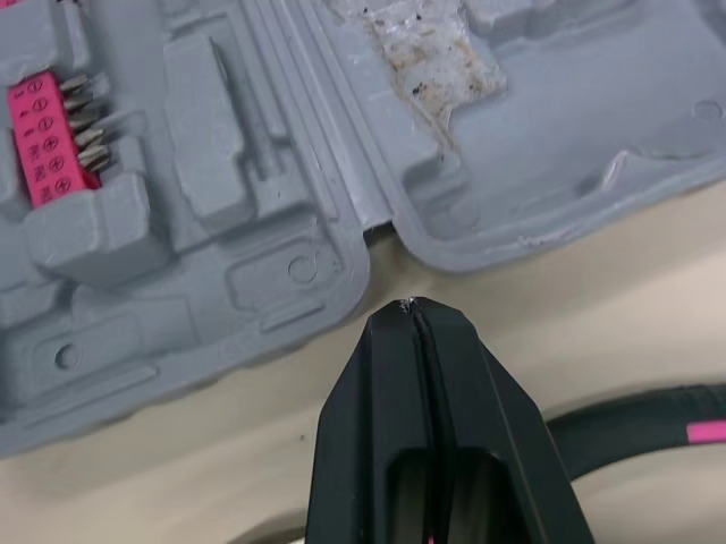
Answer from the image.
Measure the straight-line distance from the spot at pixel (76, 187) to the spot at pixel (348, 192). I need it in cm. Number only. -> 7.9
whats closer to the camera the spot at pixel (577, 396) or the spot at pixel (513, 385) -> spot at pixel (513, 385)
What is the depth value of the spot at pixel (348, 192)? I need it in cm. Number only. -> 11.7
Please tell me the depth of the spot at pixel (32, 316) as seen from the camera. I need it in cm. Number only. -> 12.0
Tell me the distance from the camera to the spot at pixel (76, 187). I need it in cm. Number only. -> 12.6
